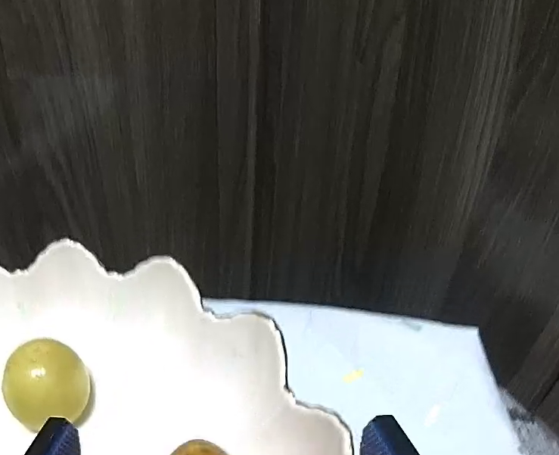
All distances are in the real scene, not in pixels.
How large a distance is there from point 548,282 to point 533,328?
1.48 inches

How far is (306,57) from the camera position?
40.1 cm

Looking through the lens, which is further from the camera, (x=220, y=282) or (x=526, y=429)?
(x=220, y=282)

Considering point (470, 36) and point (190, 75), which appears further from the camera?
point (190, 75)

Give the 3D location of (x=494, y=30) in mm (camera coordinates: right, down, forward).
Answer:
(136, -126, 252)

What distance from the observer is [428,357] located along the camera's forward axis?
10.78 inches

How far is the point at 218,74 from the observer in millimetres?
444

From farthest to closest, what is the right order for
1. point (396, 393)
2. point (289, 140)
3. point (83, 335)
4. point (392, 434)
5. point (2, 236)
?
point (289, 140) → point (2, 236) → point (396, 393) → point (83, 335) → point (392, 434)

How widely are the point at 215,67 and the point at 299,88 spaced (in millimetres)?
86

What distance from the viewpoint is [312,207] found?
0.464m

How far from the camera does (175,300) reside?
22.4cm

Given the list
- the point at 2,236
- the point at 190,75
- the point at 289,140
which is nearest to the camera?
the point at 2,236

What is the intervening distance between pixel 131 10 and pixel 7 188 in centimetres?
18.9

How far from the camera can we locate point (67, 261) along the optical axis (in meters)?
0.234

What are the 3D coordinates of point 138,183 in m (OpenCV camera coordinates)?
(-0.139, -0.046, 0.448)

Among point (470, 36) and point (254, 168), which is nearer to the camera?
point (470, 36)

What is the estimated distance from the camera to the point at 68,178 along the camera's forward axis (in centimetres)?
39.6

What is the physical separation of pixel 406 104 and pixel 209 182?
9.68 inches

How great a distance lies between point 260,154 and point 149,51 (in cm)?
17.5

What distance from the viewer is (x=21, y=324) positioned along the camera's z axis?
225 mm

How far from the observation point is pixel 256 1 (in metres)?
0.424

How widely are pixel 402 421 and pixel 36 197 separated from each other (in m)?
0.352

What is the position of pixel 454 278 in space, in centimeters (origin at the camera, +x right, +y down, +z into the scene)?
(13.5, 3.6, 34.1)
